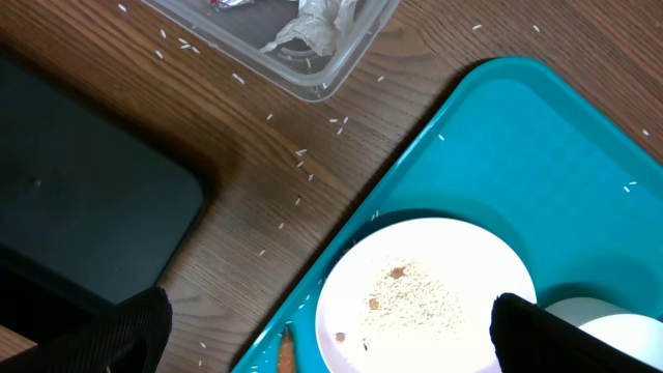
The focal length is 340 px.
Input: Depth reading at the spot at pixel (399,265)?
Output: 11.2 inches
Input: Is the spot at pixel (411,55) in excess of 4 inches from the lens?
Output: yes
Input: Does the crumpled napkin lie beyond 5.5 inches of the camera? It may not be in the frame, in which case answer "None".
Output: yes
Input: At which pixel can you see a plate, and how far away, in inches? It may not be in the frame, in which case answer "None".
Output: (425,300), 11.5 inches
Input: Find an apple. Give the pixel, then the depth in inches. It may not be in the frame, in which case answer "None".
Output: None
